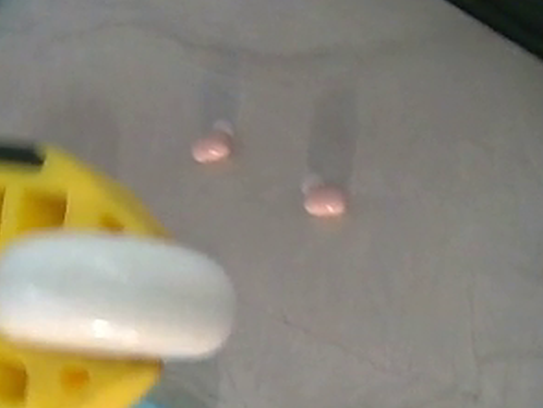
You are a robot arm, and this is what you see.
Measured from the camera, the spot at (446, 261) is 14.1 inches away.
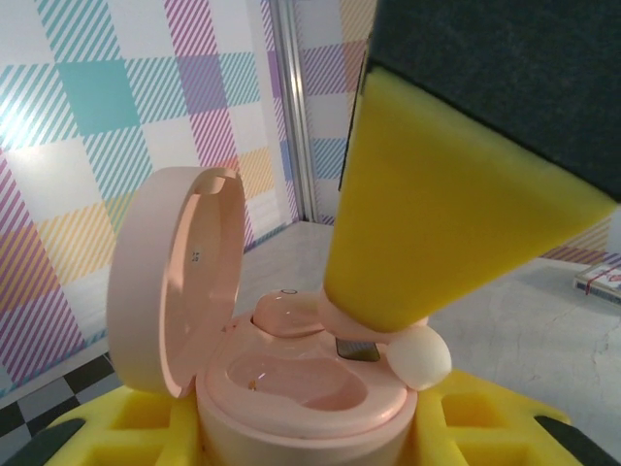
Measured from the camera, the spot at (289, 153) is 33.1 inches away.
